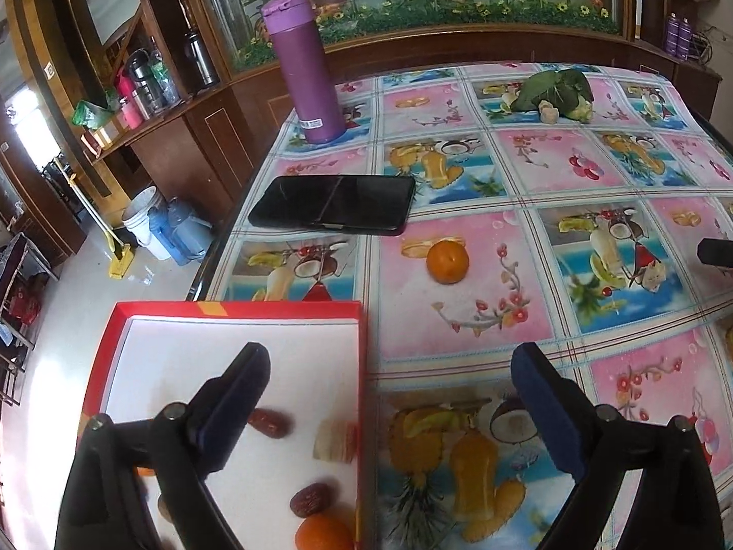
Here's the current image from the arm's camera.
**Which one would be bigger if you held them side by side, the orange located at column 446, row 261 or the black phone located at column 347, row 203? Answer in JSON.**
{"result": "black phone"}

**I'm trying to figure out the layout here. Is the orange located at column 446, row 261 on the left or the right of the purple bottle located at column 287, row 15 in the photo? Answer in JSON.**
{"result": "right"}

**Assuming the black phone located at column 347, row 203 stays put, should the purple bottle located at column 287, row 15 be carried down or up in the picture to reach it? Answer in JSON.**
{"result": "down"}

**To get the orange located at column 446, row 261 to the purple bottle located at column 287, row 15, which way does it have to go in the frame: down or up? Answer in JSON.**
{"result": "up"}

